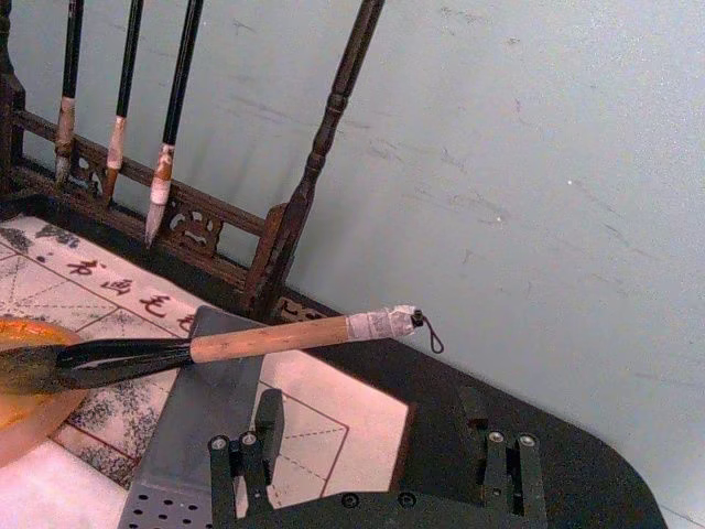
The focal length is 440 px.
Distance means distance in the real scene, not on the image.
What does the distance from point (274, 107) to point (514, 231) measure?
0.245 m

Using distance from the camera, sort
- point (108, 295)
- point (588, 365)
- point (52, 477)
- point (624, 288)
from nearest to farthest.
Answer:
point (52, 477)
point (108, 295)
point (624, 288)
point (588, 365)

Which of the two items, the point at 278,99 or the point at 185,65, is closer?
the point at 185,65

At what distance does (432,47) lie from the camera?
34.8 cm

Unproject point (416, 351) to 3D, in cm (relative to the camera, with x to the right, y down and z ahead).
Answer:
(6.8, 8.7, 44.0)

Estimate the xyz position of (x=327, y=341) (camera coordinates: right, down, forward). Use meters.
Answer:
(-0.011, 0.037, 0.209)

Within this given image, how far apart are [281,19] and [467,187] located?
21.7 cm

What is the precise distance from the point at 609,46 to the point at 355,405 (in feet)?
1.076

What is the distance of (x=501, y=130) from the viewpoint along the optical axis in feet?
1.165

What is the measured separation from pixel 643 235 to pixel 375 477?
287mm

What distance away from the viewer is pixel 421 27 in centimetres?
34.4

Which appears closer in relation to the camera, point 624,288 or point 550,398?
point 624,288

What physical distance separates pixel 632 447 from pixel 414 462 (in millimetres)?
258

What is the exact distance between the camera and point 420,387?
0.388 metres

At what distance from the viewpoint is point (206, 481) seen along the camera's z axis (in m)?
0.181

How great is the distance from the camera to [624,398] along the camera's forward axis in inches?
16.01

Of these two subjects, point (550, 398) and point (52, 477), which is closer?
point (52, 477)

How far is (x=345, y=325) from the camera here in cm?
20.7

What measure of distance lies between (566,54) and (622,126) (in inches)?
2.75

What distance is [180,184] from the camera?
320mm

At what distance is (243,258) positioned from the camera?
456mm

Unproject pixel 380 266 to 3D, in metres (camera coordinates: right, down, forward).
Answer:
(0.030, 0.001, 0.428)

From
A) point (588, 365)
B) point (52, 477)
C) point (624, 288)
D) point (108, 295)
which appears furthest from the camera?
point (588, 365)
